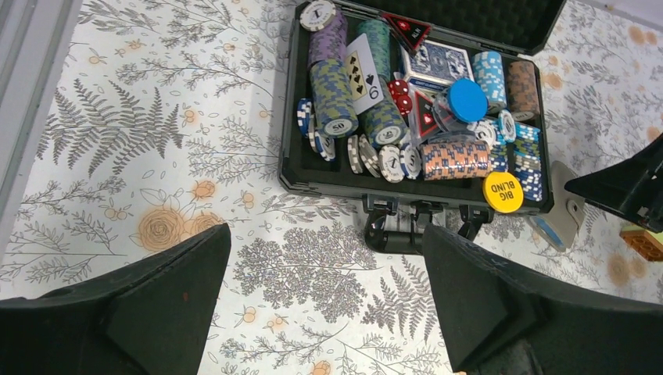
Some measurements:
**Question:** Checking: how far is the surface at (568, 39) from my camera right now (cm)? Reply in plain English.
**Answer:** It's roughly 55.9 cm from the lens.

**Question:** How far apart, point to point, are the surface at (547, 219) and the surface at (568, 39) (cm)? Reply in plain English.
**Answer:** Approximately 33.7 cm.

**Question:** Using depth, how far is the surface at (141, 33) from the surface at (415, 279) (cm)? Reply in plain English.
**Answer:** Best guess: 40.9 cm.

